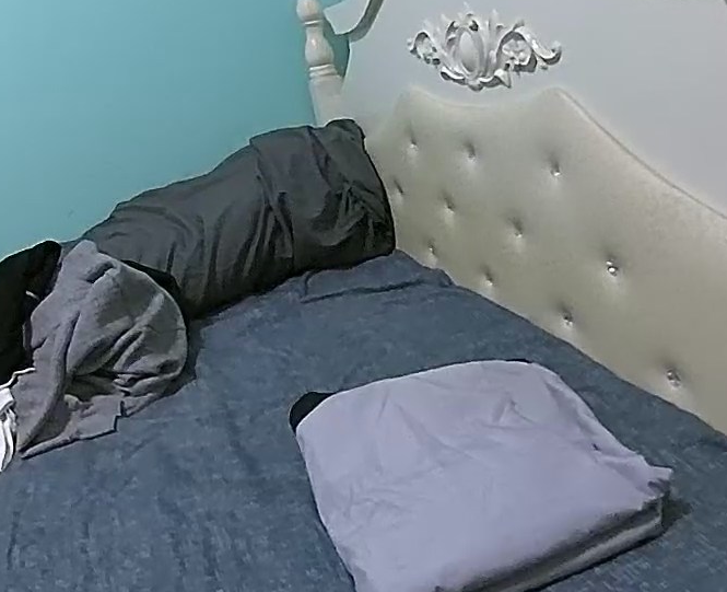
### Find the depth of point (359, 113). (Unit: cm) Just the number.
135

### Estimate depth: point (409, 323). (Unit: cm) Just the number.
105

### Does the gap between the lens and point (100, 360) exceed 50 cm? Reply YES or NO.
YES

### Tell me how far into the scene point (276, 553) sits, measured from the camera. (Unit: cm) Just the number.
61

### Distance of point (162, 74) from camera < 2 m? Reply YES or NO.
YES

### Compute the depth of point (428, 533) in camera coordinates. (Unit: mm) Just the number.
521

